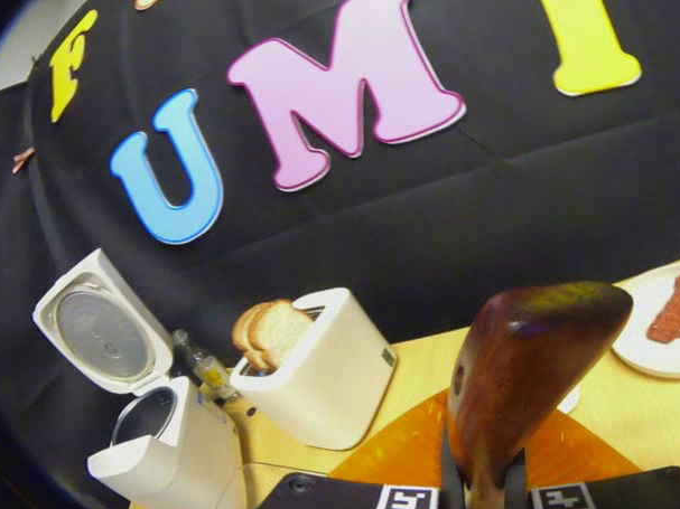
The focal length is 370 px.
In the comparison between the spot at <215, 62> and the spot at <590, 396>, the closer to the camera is the spot at <590, 396>.
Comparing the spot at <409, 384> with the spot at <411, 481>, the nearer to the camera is the spot at <411, 481>.
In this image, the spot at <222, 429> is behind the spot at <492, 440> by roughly 416 millimeters.
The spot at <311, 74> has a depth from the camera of 534 millimeters.
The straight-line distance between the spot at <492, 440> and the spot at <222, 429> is 548 millimeters.
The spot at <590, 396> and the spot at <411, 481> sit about 328 millimeters from each other.
